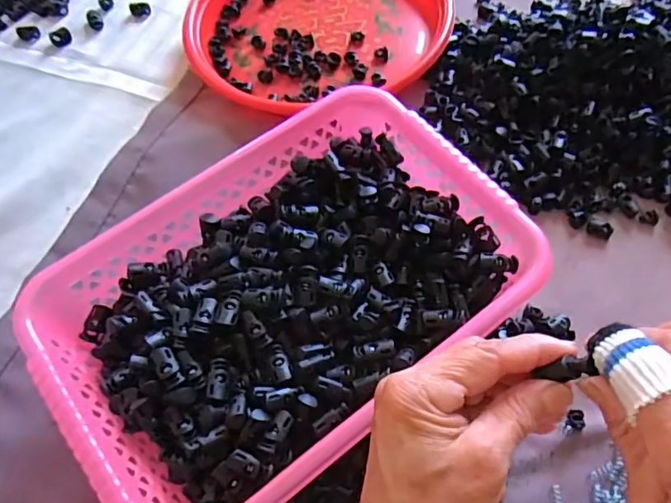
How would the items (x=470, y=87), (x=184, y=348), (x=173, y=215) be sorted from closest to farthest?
(x=184, y=348) → (x=173, y=215) → (x=470, y=87)

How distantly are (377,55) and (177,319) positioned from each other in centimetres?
32.2

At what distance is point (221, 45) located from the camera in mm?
563

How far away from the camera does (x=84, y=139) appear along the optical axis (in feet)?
1.734

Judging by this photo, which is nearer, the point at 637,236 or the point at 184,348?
the point at 184,348

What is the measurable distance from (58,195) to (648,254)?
50.9 centimetres

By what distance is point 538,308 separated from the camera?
15.54 inches

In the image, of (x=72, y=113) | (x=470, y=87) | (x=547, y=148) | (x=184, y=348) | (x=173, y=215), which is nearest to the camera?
(x=184, y=348)

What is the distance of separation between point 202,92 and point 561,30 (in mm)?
334

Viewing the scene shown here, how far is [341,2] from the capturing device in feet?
1.908

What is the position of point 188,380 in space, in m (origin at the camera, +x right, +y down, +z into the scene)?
(-0.092, 0.083, 0.341)

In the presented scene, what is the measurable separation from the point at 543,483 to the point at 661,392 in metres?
0.198

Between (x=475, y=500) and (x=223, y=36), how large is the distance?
515 mm

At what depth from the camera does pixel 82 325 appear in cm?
38.6

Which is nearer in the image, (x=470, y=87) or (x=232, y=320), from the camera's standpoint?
(x=232, y=320)

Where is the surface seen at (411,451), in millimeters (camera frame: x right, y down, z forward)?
(30, 78, 198)

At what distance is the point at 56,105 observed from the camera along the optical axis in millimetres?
555

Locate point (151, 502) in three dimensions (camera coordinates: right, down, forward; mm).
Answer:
(-105, 146, 307)

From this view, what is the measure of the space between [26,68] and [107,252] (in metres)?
0.312

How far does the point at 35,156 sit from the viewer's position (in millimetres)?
524

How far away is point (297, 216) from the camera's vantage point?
40.0cm

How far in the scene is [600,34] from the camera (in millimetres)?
447

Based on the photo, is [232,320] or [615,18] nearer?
[232,320]
